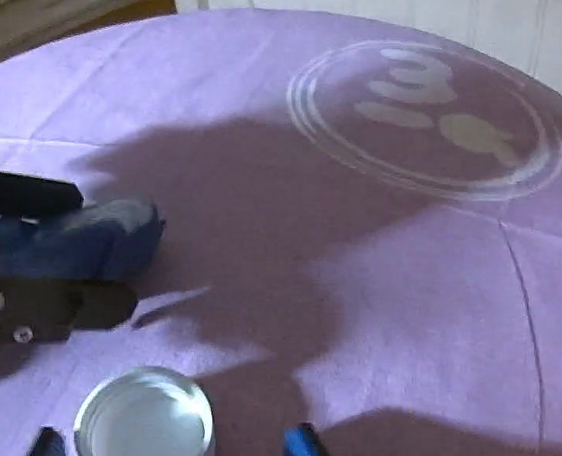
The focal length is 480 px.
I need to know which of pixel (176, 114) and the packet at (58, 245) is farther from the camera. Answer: pixel (176, 114)
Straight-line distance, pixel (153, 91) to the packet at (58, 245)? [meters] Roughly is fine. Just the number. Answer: 0.13
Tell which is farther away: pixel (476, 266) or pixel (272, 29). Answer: pixel (272, 29)
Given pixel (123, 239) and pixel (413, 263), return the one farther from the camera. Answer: pixel (413, 263)
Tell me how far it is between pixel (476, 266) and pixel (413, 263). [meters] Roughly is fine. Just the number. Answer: 0.03
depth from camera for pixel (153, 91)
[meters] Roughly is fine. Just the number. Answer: 0.24
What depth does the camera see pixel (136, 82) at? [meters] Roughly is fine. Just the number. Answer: 0.25
